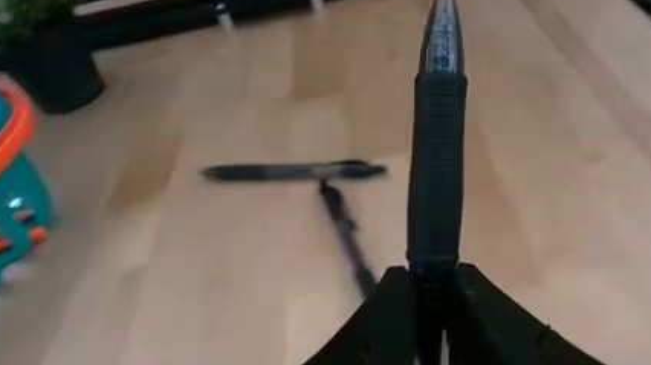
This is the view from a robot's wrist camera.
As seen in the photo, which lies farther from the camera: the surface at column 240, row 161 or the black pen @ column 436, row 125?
the surface at column 240, row 161

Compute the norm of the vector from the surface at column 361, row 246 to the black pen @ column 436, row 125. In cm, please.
20.6 cm

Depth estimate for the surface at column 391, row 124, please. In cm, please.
38.3 cm

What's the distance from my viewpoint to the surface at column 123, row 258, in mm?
344 mm

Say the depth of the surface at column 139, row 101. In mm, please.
507 mm

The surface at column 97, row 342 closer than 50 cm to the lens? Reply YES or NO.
YES

